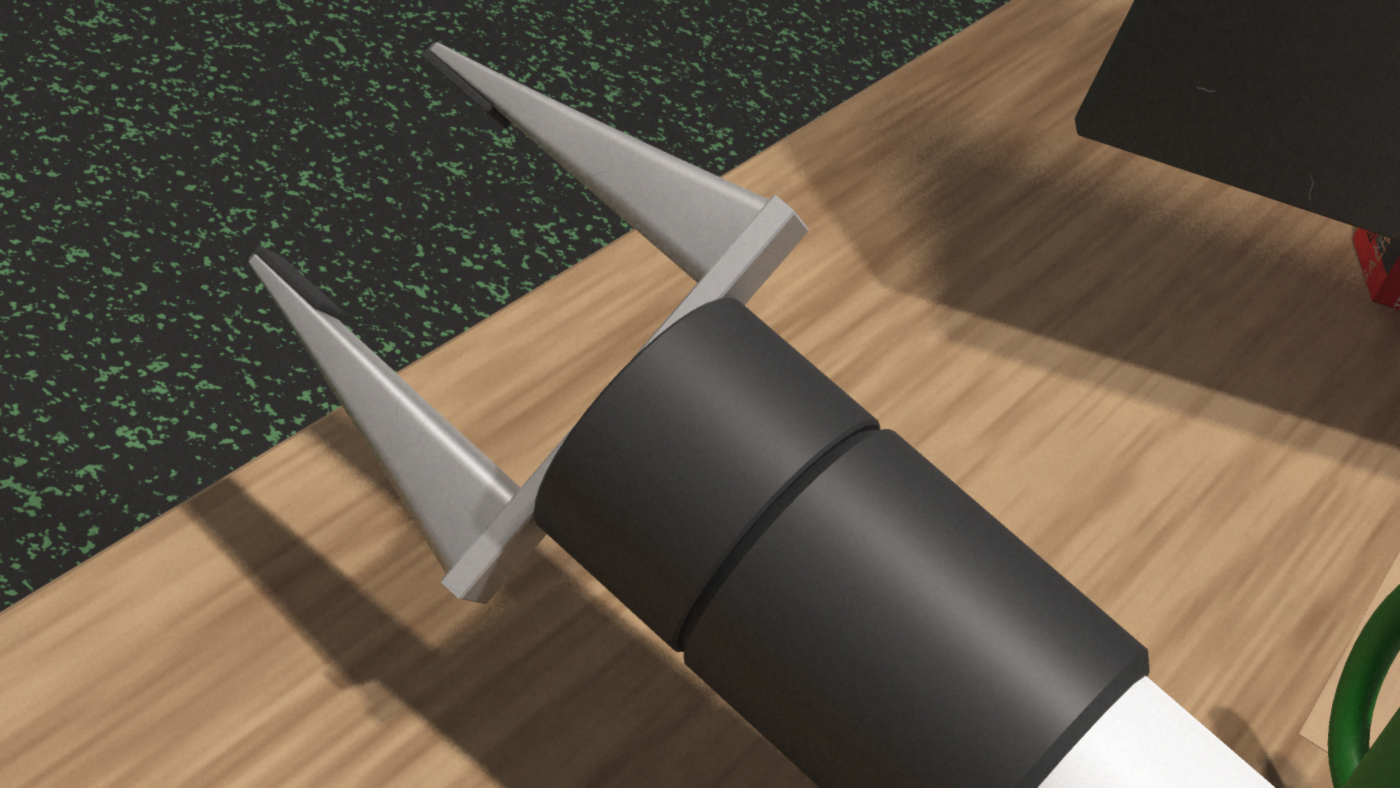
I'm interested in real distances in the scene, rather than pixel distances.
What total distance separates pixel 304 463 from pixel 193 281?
150.0cm

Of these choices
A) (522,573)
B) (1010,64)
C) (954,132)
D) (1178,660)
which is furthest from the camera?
(1010,64)

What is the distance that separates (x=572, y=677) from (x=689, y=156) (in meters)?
1.932

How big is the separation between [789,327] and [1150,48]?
0.131 m

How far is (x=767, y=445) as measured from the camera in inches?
19.35

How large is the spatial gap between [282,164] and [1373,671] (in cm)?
174.0

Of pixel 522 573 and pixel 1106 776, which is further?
pixel 522 573

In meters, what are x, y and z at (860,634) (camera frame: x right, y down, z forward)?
(0.030, 0.045, 0.479)

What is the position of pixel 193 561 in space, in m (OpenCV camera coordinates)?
(-0.113, 0.037, 0.567)

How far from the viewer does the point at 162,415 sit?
6.322ft

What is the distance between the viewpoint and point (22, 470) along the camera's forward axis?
1.829 metres

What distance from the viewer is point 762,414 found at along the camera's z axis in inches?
19.48

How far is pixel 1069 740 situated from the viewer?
0.471 meters

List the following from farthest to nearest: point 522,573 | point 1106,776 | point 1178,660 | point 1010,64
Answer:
point 1010,64, point 1178,660, point 522,573, point 1106,776

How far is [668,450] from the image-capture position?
49.2cm

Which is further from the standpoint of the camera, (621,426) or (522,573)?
(522,573)

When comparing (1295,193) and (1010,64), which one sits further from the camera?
(1010,64)

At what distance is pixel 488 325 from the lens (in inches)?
26.53

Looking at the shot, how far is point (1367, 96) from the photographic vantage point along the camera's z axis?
0.669 m

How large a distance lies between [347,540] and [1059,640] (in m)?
0.186

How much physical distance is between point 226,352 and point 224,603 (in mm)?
1478

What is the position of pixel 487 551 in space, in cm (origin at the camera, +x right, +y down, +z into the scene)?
(-4.3, 3.2, 52.0)

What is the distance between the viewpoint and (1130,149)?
680 millimetres
